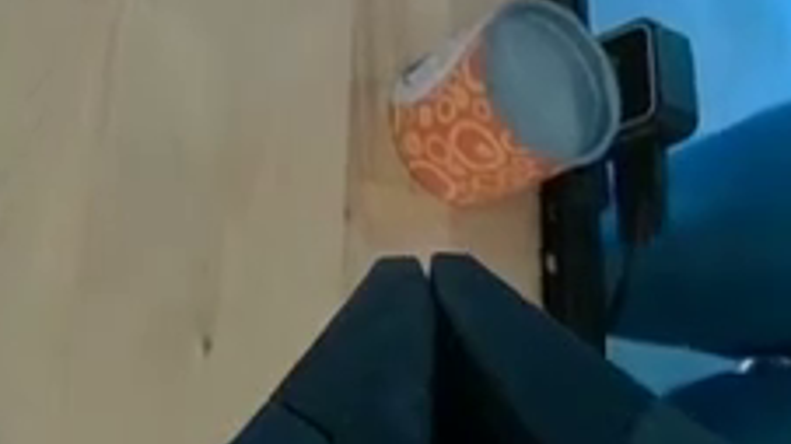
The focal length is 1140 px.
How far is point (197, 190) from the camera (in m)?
0.387
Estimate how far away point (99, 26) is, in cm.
38.9
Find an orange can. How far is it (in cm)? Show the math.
Pixel: (502, 99)
Edge pixels: (401, 156), (604, 55)
Size in the image = √((604 - 401)² + (156 - 55)²) = 227 px
Physical size ≈ 8.6 cm
Depth = focal length · physical size / size in the image = 1140 · 8.6 / 227 = 43.2 cm
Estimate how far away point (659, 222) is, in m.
0.450
